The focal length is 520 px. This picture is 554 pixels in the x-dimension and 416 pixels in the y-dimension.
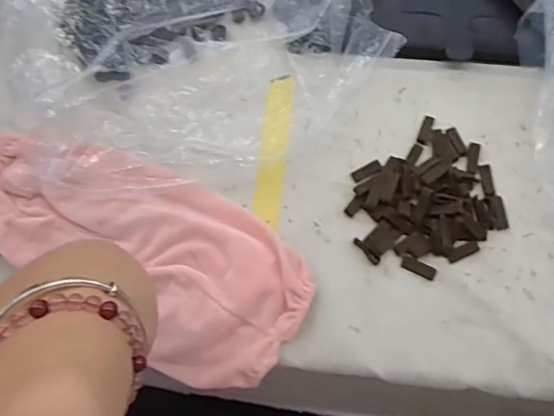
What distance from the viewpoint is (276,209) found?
0.464m

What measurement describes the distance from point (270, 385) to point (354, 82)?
12.36 inches

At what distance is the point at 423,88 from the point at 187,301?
0.965ft

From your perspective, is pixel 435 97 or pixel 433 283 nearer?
pixel 433 283

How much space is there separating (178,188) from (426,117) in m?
0.238

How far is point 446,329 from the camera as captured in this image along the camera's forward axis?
43.0 cm

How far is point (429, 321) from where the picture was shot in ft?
1.418

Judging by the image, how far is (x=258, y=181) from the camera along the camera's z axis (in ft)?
1.558

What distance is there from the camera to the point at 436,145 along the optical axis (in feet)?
1.542

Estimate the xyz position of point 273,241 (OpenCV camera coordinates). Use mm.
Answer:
(-2, 27, 438)

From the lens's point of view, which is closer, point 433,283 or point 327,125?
point 433,283

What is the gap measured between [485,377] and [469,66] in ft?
0.936

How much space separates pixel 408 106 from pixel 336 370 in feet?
0.808

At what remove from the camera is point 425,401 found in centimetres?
53.5

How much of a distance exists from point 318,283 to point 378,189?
0.096 meters

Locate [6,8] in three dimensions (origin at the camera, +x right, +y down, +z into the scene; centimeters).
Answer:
(-26.1, -19.4, 50.0)

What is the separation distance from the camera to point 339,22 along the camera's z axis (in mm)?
485

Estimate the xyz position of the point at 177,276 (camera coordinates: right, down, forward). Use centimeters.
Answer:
(-7.9, 5.4, 43.1)

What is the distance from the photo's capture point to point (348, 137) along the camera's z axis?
481 millimetres

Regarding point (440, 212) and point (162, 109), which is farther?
point (162, 109)

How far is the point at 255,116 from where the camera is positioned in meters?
0.496
